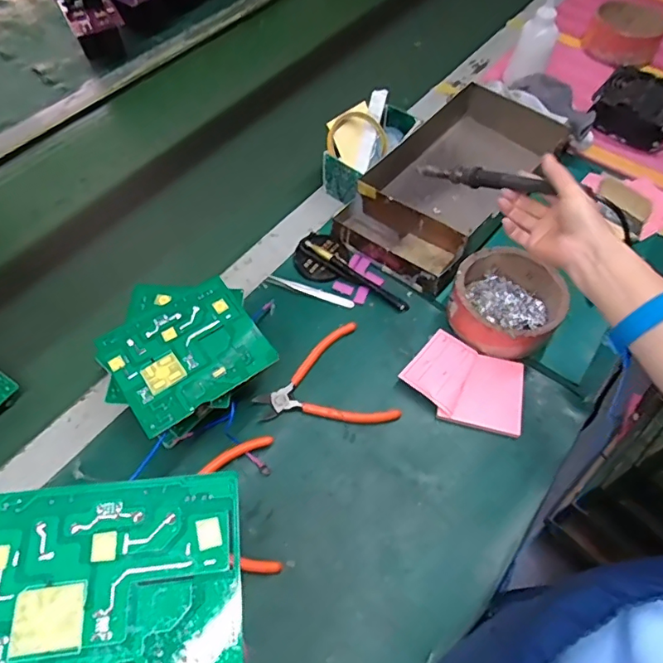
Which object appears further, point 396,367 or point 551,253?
point 396,367

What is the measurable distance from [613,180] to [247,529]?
2.141ft

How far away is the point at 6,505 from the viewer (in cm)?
27.8

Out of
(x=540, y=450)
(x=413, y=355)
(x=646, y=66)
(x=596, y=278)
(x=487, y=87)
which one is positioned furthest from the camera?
(x=646, y=66)

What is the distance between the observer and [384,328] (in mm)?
597

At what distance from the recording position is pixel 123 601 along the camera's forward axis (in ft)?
0.853

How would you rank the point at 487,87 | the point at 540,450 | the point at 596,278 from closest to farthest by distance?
the point at 596,278 < the point at 540,450 < the point at 487,87

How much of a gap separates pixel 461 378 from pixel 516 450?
9.0 cm

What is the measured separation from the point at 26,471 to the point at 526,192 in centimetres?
56.6

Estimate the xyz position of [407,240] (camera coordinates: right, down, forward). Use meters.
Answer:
(0.093, -0.111, 0.623)

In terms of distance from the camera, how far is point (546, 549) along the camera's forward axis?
3.649 feet

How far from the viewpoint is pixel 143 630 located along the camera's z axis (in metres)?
0.255

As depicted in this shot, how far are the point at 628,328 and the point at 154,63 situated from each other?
0.834 metres

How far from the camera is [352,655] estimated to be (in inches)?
16.65

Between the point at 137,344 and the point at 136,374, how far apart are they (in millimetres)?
30

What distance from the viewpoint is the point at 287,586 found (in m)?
0.449

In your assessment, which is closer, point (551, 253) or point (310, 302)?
point (551, 253)

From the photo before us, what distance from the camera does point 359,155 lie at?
68.0 centimetres

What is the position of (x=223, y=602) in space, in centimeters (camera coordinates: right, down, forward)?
(-5.6, 14.1, 26.5)

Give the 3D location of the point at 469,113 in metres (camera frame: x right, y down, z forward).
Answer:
(0.200, -0.316, 0.738)

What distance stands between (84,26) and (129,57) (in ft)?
0.254

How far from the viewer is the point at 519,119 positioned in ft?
2.339

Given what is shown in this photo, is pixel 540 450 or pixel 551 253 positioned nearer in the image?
pixel 551 253
